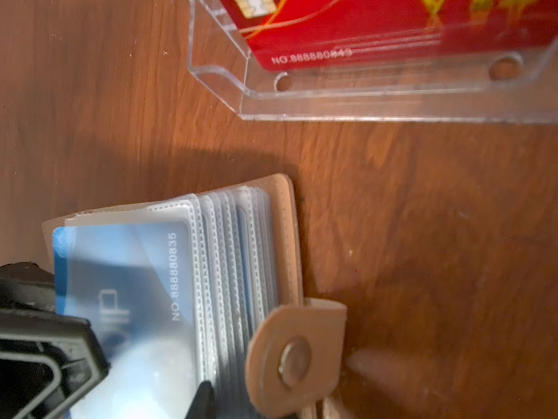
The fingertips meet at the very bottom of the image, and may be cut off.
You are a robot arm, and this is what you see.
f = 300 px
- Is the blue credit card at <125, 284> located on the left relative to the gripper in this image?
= Yes.
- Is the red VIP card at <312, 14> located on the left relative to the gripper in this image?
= No.
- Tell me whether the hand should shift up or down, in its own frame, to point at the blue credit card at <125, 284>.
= up
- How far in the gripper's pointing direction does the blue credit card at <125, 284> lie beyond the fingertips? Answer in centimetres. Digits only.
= 2.5
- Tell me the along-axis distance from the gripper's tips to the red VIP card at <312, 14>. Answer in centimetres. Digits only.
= 3.2
